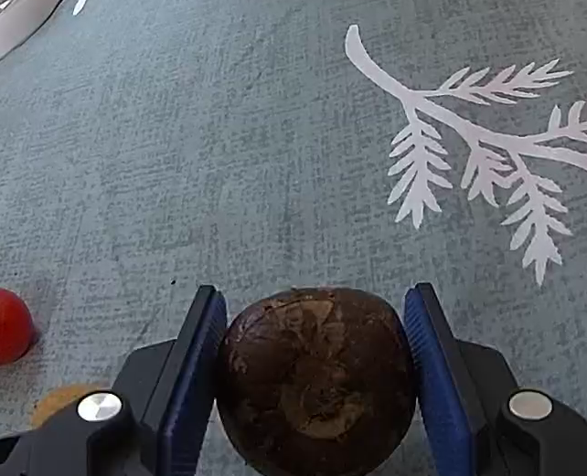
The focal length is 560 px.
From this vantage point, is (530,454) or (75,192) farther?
(75,192)

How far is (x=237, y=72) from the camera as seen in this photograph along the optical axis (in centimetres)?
24.3

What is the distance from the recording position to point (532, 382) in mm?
124

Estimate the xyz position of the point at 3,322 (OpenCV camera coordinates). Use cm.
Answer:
(-10.1, 3.3, 17.8)

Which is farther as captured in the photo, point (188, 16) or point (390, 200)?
point (188, 16)

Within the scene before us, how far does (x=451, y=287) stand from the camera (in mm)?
147

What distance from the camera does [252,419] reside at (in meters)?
0.10

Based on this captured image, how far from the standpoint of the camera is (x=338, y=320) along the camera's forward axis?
0.354ft

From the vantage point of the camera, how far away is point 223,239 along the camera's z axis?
188 millimetres

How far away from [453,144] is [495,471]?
0.403 ft

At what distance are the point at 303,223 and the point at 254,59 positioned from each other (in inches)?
3.95

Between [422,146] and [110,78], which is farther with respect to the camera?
[110,78]

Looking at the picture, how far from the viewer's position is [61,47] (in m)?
0.34

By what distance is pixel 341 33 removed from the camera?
0.23 meters

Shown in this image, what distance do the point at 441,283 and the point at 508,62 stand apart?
0.312 ft

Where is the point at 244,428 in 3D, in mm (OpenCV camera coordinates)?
(-10, 37, 104)

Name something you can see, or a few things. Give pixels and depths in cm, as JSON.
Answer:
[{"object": "dark brown round fruit", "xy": [311, 393], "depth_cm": 10.4}]

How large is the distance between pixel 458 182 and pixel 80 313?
0.448 ft
